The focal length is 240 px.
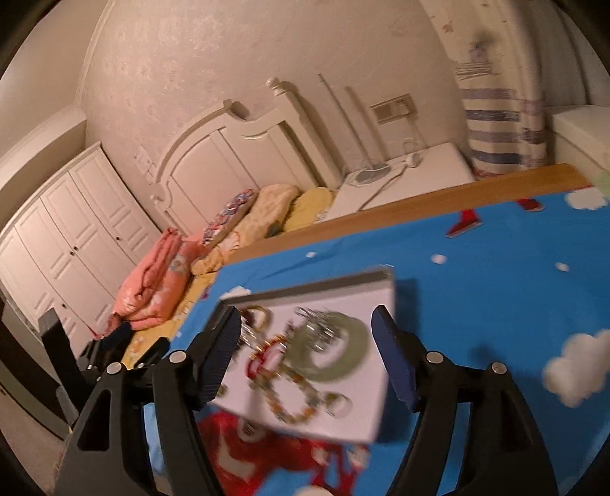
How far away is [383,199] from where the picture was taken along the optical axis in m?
0.696

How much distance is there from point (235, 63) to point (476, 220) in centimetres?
115.7

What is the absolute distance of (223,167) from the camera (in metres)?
1.223

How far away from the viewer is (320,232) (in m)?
0.436

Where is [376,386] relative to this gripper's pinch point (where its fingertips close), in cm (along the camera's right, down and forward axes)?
(5.9, 7.9, 4.3)

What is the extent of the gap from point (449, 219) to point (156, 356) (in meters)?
0.379

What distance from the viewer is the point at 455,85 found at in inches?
23.12

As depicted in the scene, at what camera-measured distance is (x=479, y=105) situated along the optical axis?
40.1 cm

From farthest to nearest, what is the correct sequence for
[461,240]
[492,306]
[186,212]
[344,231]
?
[186,212]
[344,231]
[461,240]
[492,306]

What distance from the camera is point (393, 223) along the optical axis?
33.3 centimetres

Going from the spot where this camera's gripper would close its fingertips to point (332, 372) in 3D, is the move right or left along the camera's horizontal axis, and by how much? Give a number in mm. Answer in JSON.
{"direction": "right", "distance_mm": 22}

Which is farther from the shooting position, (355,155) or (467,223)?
(355,155)

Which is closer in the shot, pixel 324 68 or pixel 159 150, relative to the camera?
pixel 324 68

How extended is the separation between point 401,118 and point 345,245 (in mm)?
755

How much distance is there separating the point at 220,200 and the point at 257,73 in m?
0.835

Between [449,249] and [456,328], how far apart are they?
0.101 m

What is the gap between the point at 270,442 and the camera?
0.173 m

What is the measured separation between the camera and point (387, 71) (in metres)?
0.665

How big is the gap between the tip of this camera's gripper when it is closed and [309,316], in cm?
12.3

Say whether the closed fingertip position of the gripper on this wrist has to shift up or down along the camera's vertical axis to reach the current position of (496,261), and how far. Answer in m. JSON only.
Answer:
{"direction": "up", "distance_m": 0.027}

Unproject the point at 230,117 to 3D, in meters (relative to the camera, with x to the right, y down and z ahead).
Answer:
(-0.374, -0.662, 0.979)

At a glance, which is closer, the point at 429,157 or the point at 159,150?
the point at 429,157

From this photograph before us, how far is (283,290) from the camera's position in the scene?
1.017ft

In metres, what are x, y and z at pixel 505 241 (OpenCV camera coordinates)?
(0.219, -0.012, 0.190)

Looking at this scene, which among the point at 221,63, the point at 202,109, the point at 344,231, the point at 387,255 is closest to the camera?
the point at 387,255

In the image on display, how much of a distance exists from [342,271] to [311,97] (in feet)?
2.856

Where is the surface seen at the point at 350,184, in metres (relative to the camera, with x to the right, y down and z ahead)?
(0.183, -0.279, 0.936)
